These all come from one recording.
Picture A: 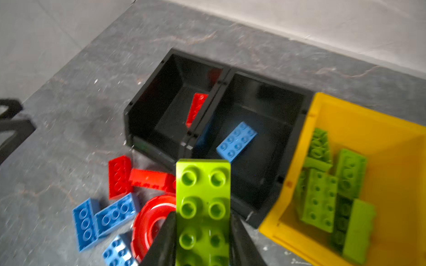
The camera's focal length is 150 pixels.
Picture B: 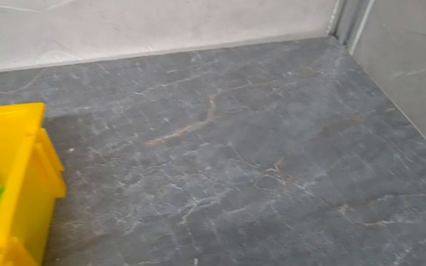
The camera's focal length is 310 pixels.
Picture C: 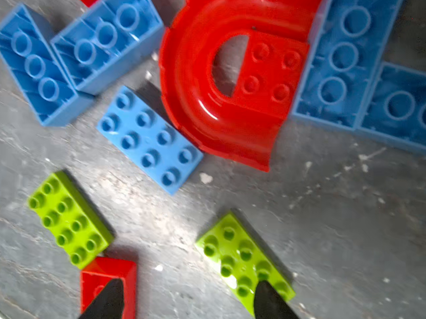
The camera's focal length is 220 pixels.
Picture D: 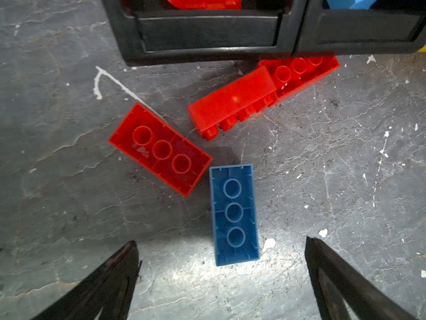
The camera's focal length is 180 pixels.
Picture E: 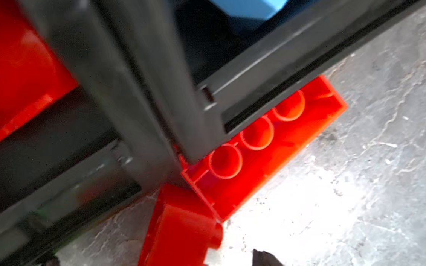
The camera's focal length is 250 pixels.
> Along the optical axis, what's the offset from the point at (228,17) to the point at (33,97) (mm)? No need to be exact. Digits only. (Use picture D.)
33
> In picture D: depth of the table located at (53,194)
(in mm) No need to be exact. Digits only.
142
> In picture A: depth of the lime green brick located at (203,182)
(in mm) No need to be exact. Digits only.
85
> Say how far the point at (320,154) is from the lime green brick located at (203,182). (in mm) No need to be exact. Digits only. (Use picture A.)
204
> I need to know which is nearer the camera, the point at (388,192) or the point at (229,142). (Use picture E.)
point at (229,142)
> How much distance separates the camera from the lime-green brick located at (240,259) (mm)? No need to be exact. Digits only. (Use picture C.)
142
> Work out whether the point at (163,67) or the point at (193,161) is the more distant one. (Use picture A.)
point at (163,67)
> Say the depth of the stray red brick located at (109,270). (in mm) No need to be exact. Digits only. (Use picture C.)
140
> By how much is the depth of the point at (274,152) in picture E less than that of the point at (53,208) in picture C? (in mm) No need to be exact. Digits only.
43
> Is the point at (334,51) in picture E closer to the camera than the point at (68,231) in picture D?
yep
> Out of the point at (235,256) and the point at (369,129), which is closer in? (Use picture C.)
point at (369,129)
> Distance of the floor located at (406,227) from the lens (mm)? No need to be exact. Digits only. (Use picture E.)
148
